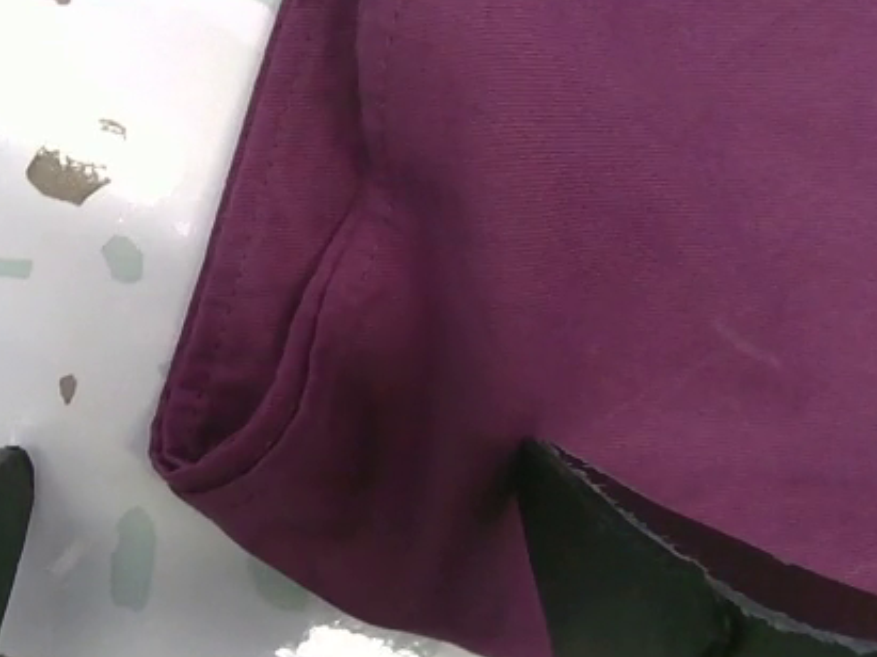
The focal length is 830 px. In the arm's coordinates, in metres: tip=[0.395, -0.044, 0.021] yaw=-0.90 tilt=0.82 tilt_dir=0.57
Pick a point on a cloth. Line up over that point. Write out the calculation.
Cloth: at (613, 165)
Where the gripper would land: (275, 457)
Offset right in the image ≈ 0.062 m
Offset up in the image ≈ 0.053 m
Image right, in the arm's axes = (cos(yaw), sin(yaw)) = (cos(-0.90), sin(-0.90)) = (0.622, -0.783)
Image up, in the arm's axes = (-sin(yaw), cos(yaw)) = (0.783, 0.622)
Move = offset right × image right + offset up × image up = 0.062 × (0.622, -0.783) + 0.053 × (0.783, 0.622) = (0.080, -0.016) m
Target = tip + move = (0.395, -0.044) + (0.080, -0.016) = (0.475, -0.060) m
Distance to move = √(0.080² + (-0.016)²) = 0.082 m
Lined up already (within 0.02 m)? 0.082 ≥ 0.02, so no
